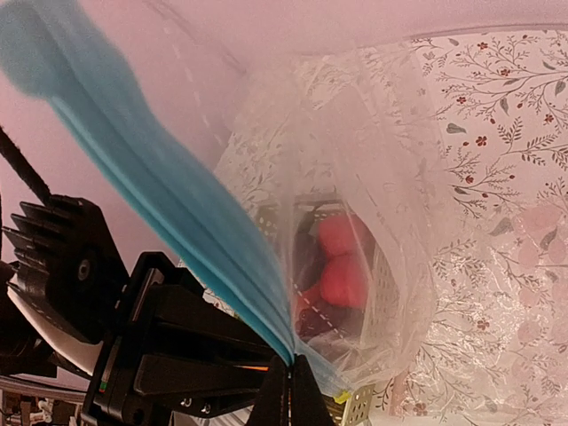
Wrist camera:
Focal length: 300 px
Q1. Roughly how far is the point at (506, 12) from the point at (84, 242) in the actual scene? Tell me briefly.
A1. Roughly 61.8 centimetres in a straight line.

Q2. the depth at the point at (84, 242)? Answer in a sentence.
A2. It's roughly 7.8 centimetres from the lens.

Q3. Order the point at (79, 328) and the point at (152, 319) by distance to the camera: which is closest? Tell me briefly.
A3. Should be the point at (79, 328).

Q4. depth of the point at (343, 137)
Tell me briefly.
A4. 51.1 centimetres or so.

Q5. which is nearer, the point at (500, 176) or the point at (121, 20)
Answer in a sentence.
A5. The point at (500, 176) is closer to the camera.

